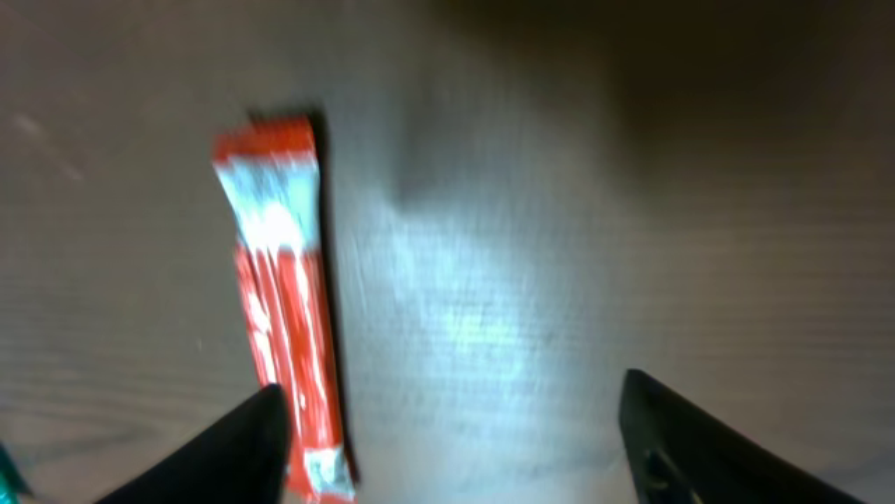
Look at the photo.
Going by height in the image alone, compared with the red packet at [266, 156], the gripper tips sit lower.
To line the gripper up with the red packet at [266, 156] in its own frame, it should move 5.1 cm left and 4.2 cm up.
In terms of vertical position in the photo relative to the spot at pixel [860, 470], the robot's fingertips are further up.
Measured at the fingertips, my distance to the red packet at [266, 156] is 8.7 cm.
